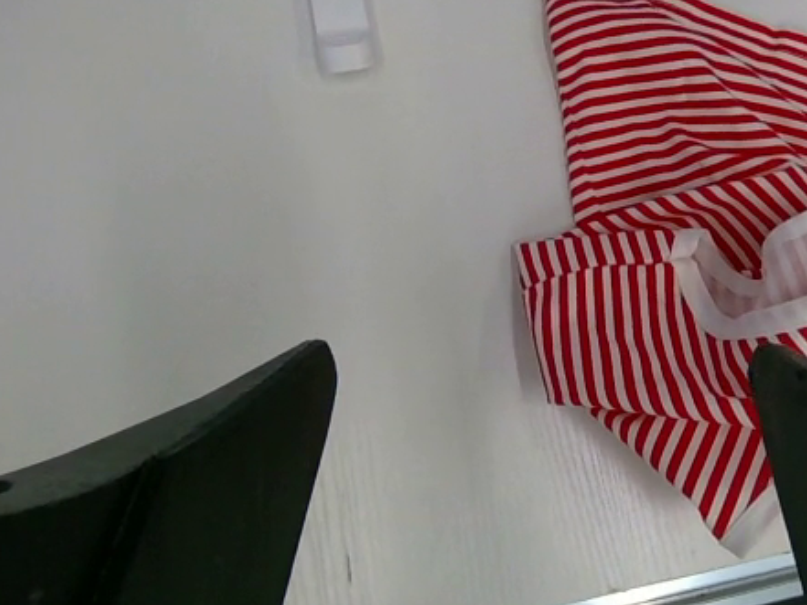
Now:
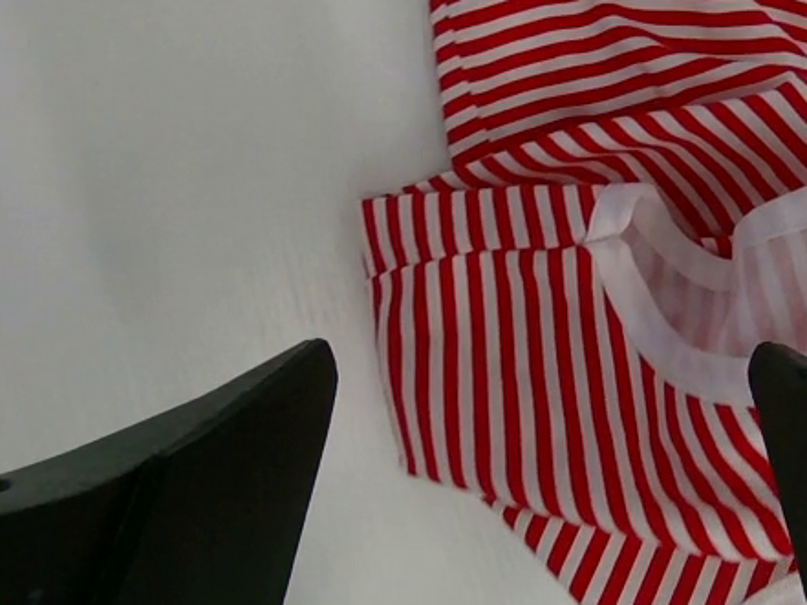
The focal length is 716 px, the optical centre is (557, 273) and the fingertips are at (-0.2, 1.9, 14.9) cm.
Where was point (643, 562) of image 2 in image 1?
[718, 439]
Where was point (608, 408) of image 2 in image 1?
[685, 355]
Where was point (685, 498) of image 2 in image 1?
[742, 396]
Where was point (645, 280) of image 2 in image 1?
[706, 287]
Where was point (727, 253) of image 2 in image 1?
[758, 276]
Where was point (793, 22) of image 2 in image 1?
[793, 142]
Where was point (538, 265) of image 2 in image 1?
[640, 274]
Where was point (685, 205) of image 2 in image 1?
[728, 251]
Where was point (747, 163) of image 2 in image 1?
[767, 218]
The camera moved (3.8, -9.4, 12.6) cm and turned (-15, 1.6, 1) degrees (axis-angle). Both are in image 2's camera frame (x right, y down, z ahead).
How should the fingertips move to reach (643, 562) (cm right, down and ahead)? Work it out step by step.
Same point in image 1: (718, 439)
Lens distortion: small
Without the rotation = (718, 439) rotated by (15, -1.6, -1) degrees = (694, 246)
Disparity in y = 246 - 562 = -316 px
Pixels from centre = 246 - 273 = -27 px
Depth = (focal length × move down - pixels from centre × move ahead) / disparity = (716 × (-9.4) - (-27) × 12.6) / (-316) = (-6730.4 - (-340.2)) / (-316) = -6390.2 / (-316) = 20.2 cm
Right of the camera = (x - centre x) × depth / focal length = (643 - 557) × 20.2 / 716 = 2.4 cm
Down from the camera = (y - centre y) × depth / focal length = (562 - 273) × 20.2 / 716 = 8.2 cm
Offset = (right, down, depth) - fingertips = (2.4, 8.2, 20.2) - (-0.2, 1.9, 14.9) = (2.6, 6.3, 5.3) cm
If I closed now, would that point be between the fingertips? no
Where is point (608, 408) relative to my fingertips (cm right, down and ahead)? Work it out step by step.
Same point in image 1: (685, 355)
Lens distortion: small
Without the rotation = (685, 355) rotated by (15, -1.6, -1) degrees = (665, 164)
Disparity in y = 164 - 408 = -244 px
Pixels from centre = 164 - 273 = -109 px
Depth = (focal length × move down - pixels from centre × move ahead) / disparity = (716 × (-9.4) - (-109) × 12.6) / (-244) = (-6730.4 - (-1373.4)) / (-244) = -5357 / (-244) = 22.0 cm
Right of the camera = (x - centre x) × depth / focal length = (608 - 557) × 22.0 / 716 = 1.6 cm
Down from the camera = (y - centre y) × depth / focal length = (408 - 273) × 22.0 / 716 = 4.1 cm
Offset = (right, down, depth) - fingertips = (1.6, 4.1, 22.0) - (-0.2, 1.9, 14.9) = (1.8, 2.2, 7.1) cm
If I closed now, would that point be between the fingertips? no
